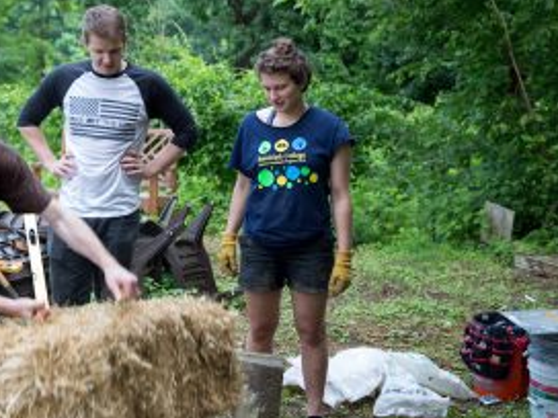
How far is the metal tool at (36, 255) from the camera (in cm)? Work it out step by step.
Opposite edges: (29, 214), (42, 303)
True size across the view ~ 34.0 cm
Size in pixels = sqrt((42 - 29)**2 + (303 - 214)**2) = 90 px
Focal length ~ 960 px
Distance from the camera = focal length * true size / size in pixels = 960 * 34.0 / 90 = 362.7 cm
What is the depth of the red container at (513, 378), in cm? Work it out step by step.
Opposite edges: (471, 377), (528, 377)
True size across the view ~ 29.8 cm
Size in pixels = 528 - 471 = 57 px
Distance from the camera = focal length * true size / size in pixels = 960 * 29.8 / 57 = 501.9 cm
